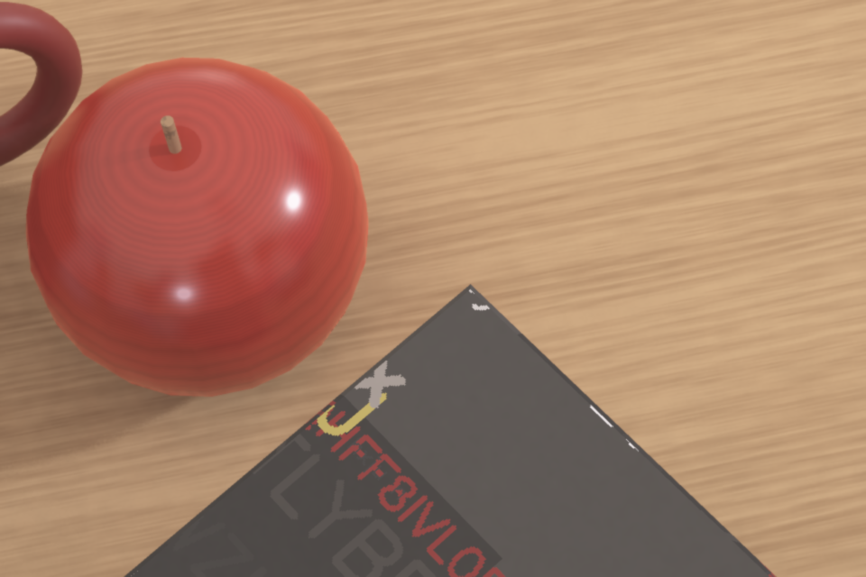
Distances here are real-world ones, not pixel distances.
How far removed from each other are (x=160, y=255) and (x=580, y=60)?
0.446 feet

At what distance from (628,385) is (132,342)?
113mm

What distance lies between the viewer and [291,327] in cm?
35.3

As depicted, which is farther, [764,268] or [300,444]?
[764,268]

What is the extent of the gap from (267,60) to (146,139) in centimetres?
9.2

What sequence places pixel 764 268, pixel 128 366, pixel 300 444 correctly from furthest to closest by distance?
pixel 764 268
pixel 128 366
pixel 300 444

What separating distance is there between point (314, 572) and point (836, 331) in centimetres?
22.8

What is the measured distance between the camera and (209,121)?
1.135 ft

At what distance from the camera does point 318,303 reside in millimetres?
354

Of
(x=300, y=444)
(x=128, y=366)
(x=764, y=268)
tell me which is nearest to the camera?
(x=300, y=444)

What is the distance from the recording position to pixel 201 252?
1.109ft

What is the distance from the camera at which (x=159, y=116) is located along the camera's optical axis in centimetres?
34.6

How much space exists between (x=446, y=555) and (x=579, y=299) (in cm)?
21.0

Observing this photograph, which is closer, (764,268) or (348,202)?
(348,202)

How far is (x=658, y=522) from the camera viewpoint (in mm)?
195

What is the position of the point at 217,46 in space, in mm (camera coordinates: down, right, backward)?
(-60, -53, -432)

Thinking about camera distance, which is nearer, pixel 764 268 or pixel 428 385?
pixel 428 385

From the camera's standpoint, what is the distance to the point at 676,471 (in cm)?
38.1

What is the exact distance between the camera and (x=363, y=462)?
0.653ft

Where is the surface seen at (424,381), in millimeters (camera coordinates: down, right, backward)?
(11, -1, -203)

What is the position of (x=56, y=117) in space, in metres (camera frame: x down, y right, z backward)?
(-0.039, -0.085, -0.393)

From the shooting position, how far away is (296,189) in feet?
1.14
